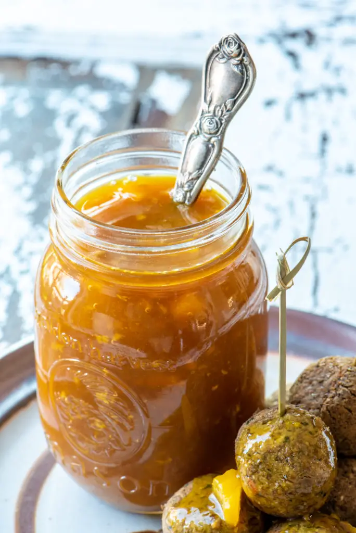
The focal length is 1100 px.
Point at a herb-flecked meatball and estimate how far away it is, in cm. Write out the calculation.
Position in the image: (286, 461)
Edge pixels: (270, 408), (302, 514)
Size in pixels = sqrt((302 - 270)^2 + (514 - 408)^2) = 111 px
Real size ≈ 3.7 cm
Depth = focal length * real size / size in pixels = 1100 * 3.7 / 111 = 36.7 cm
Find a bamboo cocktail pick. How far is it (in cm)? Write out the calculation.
Position in the image: (282, 289)
Edge pixels: (280, 416), (293, 241)
Size in pixels = sqrt((293 - 280)^2 + (416 - 241)^2) = 175 px
Real size ≈ 5.8 cm
Depth = focal length * real size / size in pixels = 1100 * 5.8 / 175 = 36.5 cm
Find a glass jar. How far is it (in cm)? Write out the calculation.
Position in the image: (147, 329)
Edge pixels: (144, 510), (152, 129)
Size in pixels = sqrt((152 - 144)^2 + (510 - 129)^2) = 381 px
Real size ≈ 13.6 cm
Depth = focal length * real size / size in pixels = 1100 * 13.6 / 381 = 39.3 cm
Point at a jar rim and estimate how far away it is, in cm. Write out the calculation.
Position in the image: (177, 231)
Edge pixels: (55, 182), (249, 201)
Size in pixels = sqrt((249 - 55)^2 + (201 - 182)^2) = 195 px
Real size ≈ 6.8 cm
Depth = focal length * real size / size in pixels = 1100 * 6.8 / 195 = 38.4 cm
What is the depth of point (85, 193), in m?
0.420
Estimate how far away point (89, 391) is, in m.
0.396
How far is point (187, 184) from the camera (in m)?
0.398
